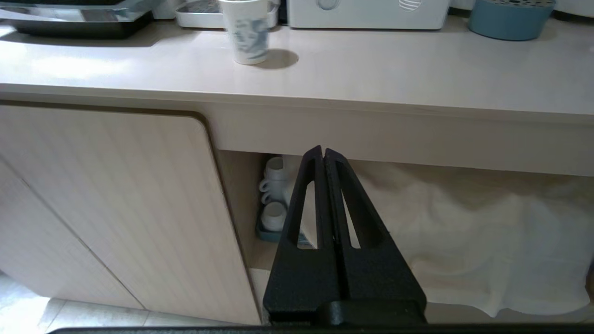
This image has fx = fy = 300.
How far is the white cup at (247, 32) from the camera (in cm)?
42.8
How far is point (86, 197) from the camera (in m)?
0.59
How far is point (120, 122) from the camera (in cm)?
44.6
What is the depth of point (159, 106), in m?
0.43
